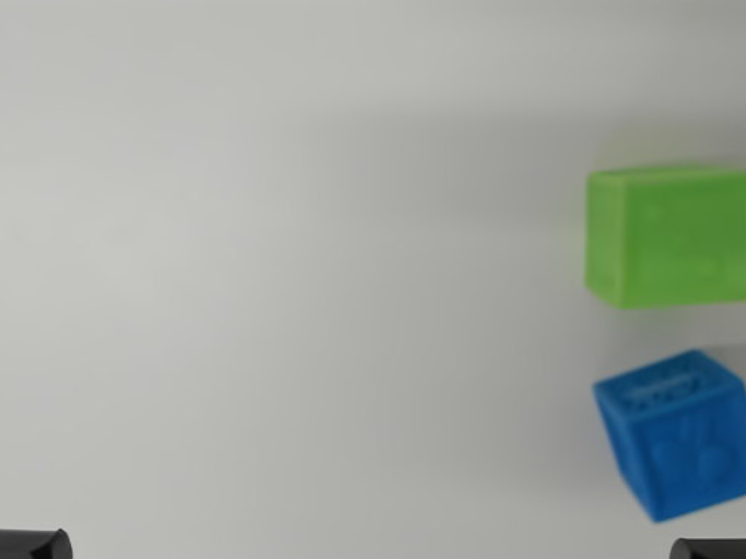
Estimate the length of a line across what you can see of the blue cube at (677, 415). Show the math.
True size ≈ 7.1 cm
Endpoints: (660, 362), (706, 505)
Apparent size = √((706 − 660)² + (505 − 362)²) = 150 px
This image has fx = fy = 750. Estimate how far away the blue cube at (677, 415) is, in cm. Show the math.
Depth = focal length × true size / apparent size = 750 × 7.1 / 150 = 35.5 cm
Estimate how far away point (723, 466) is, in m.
0.337
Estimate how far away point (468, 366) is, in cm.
37.9
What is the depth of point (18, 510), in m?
0.402
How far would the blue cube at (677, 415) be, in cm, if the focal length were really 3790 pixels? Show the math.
Depth = focal length × true size / apparent size = 3790 × 7.1 / 150 = 179.4 cm
